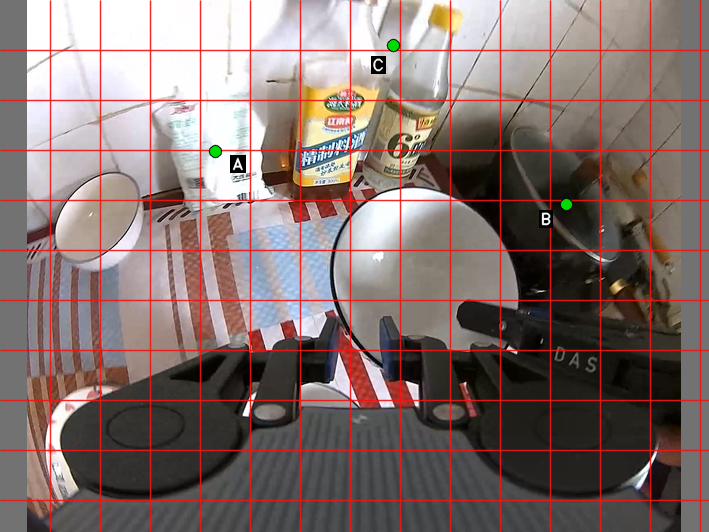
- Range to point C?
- In this image, the depth of point C is roughly 27.8 cm.
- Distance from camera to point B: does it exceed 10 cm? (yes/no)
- yes
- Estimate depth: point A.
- The depth of point A is 28.1 cm.
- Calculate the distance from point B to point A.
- The real-world distance between point B and point A is approximately 46.0 cm.
